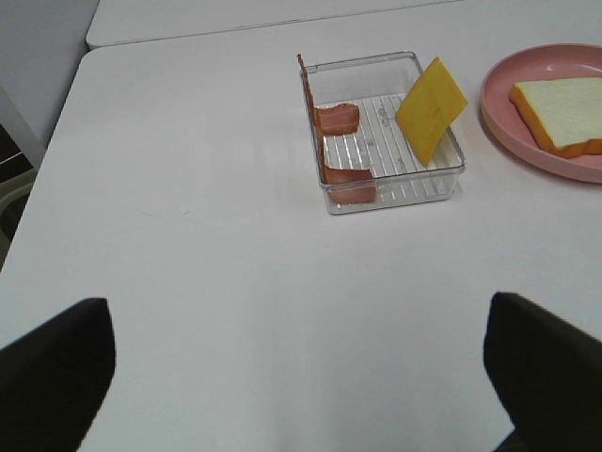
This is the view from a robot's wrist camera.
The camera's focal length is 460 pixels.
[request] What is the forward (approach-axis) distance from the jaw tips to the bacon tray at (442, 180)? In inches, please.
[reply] Roughly 12.2 inches ahead of the tips.
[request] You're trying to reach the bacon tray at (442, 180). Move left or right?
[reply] That's right.
